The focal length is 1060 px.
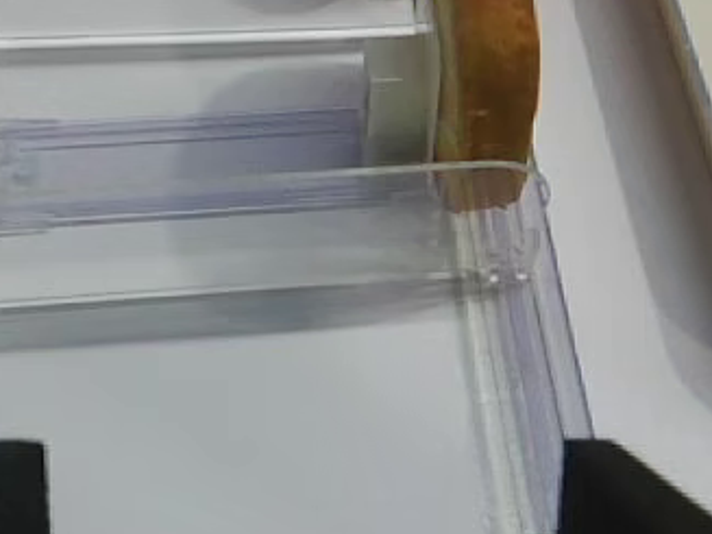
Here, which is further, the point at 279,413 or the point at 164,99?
the point at 164,99

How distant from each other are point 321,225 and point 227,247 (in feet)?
0.10

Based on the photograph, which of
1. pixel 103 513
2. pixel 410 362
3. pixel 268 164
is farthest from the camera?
pixel 268 164

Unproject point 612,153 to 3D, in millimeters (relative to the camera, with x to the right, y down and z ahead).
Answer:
(82, -36, 345)

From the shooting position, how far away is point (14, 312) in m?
0.31

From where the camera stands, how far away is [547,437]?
0.29 meters

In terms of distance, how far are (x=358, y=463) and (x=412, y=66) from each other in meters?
0.11

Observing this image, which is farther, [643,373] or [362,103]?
[362,103]

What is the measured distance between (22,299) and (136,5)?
0.12 m

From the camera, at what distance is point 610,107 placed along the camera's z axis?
1.164 ft

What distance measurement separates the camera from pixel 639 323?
313mm

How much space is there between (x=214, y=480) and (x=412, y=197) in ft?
0.35

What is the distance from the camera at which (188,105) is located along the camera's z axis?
1.156 feet

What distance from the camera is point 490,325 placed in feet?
1.02

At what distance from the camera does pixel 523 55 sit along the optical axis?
0.831 feet

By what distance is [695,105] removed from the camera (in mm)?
347

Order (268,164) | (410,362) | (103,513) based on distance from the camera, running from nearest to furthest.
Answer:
(103,513) → (410,362) → (268,164)

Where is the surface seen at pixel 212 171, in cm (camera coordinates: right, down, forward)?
(-4.6, -3.1, 33.9)

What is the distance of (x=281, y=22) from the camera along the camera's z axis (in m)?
0.37

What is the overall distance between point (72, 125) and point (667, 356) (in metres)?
0.20

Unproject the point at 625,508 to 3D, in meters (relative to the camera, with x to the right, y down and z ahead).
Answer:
(0.025, 0.022, 0.100)

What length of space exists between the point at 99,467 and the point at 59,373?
32 millimetres

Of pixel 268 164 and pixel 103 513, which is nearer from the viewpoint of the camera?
pixel 103 513
